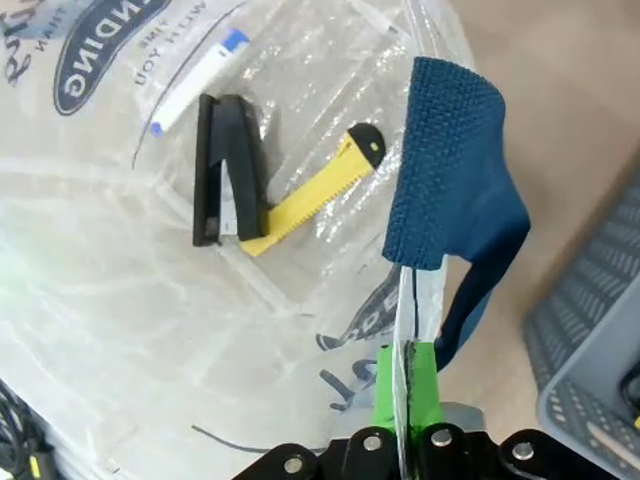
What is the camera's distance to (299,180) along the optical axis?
37.2 centimetres

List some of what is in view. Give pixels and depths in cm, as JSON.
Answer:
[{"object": "white-and-blue stick", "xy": [197, 82], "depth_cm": 36.9}, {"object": "black stapler", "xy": [218, 169], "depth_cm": 36.0}, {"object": "yellow utility knife", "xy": [310, 190], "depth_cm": 36.0}]

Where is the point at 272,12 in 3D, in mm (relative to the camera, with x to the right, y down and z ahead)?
(-40, -179, 358)

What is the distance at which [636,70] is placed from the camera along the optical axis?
0.999 feet

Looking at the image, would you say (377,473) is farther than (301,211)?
No

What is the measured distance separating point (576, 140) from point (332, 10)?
0.686 feet

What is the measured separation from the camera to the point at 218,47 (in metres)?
0.36

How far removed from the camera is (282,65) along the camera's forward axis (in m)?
0.36

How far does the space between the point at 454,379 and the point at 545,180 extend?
0.565 ft

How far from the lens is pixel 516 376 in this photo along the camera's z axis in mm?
358

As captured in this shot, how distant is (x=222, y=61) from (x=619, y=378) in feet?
1.37

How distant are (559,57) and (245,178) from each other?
250 millimetres

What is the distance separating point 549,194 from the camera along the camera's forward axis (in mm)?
333

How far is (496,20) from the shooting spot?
0.32m

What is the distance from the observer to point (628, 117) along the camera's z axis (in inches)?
12.30

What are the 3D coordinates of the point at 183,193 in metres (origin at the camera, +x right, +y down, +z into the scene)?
(-0.107, -0.037, 0.376)

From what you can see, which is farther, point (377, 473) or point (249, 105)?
point (249, 105)
